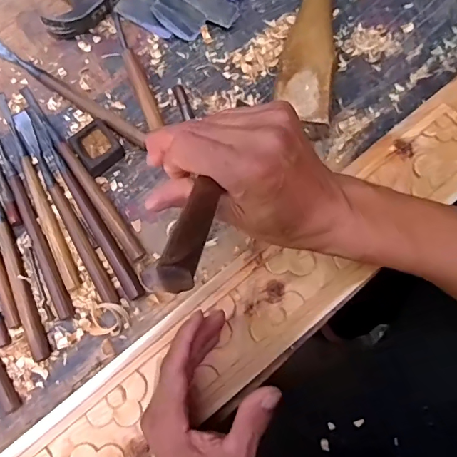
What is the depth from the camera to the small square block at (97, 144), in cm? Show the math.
Edges: (82, 128), (112, 167)
Actual size parallel to the image plane: about 5.6 cm
Size in pixels = sqrt((112 - 82)^2 + (167 - 128)^2) = 49 px
Focal length: about 440 px
Depth = focal length * actual size / size in pixels = 440 * 5.6 / 49 = 50.3 cm
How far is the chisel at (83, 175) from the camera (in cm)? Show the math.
Edges: (27, 87), (140, 261)
Actual size parallel to the image plane: about 23.4 cm
Size in pixels = sqrt((140 - 27)^2 + (261 - 87)^2) = 207 px
Depth = focal length * actual size / size in pixels = 440 * 23.4 / 207 = 49.7 cm
